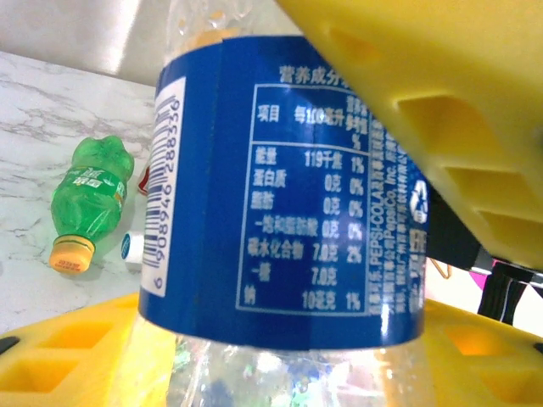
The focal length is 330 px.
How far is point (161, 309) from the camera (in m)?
0.06
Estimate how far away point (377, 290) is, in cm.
5.9
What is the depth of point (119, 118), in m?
0.50
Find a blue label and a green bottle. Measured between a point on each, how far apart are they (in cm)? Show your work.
Blue label: at (293, 237), depth ≈ 5.5 cm
Green bottle: at (89, 197), depth ≈ 29.9 cm
Offset across the image ≈ 16.8 cm
Depth offset = 29.9 − 5.5 = 24.4 cm
Straight-line distance = √(offset across the image² + depth offset²) = √(16.8² + 24.4²) = 29.6 cm
